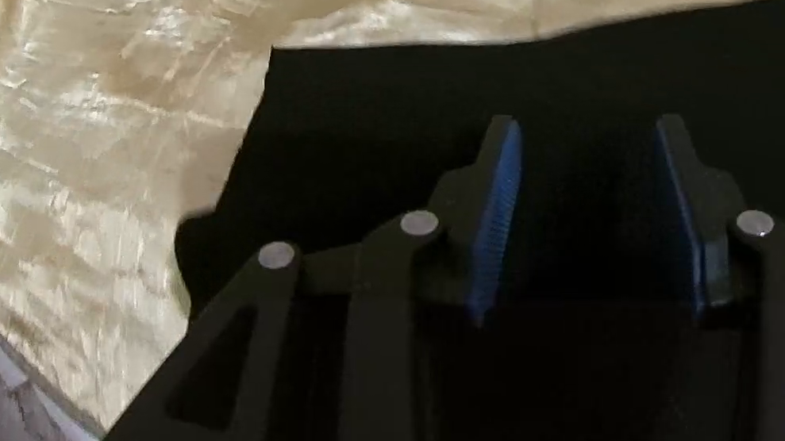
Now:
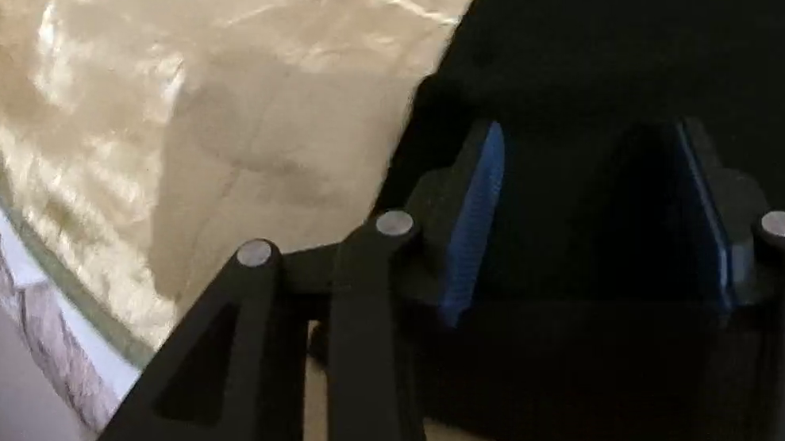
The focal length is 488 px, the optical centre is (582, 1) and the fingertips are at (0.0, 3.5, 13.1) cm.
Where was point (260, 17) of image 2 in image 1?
[112, 150]
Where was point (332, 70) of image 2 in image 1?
[159, 189]
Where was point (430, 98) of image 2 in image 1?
[225, 203]
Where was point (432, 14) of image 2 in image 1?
[226, 125]
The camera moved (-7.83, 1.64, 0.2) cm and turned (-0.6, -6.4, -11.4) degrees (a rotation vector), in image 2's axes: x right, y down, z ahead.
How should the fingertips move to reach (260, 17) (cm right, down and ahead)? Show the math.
Same point in image 1: (112, 150)
Lens distortion: too large to triangulate
Depth by eye ≈ 14.7 cm
Right of the camera ≈ -11.5 cm
Down from the camera ≈ 0.6 cm
From the fingertips = (right, down, depth) − fingertips = (-11.5, 0.6, 14.7) − (0.0, 3.5, 13.1) = (-11.5, -2.9, 1.6) cm
If I closed now, would that point be between the fingertips? no
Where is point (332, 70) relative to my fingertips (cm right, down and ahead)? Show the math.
Same point in image 1: (159, 189)
Lens distortion: too large to triangulate
Depth by eye ≈ 14.0 cm
Right of the camera ≈ -8.0 cm
Down from the camera ≈ 2.2 cm
From the fingertips = (right, down, depth) − fingertips = (-8.0, 2.2, 14.0) − (0.0, 3.5, 13.1) = (-8.0, -1.3, 0.9) cm
If I closed now, would that point be between the fingertips? no
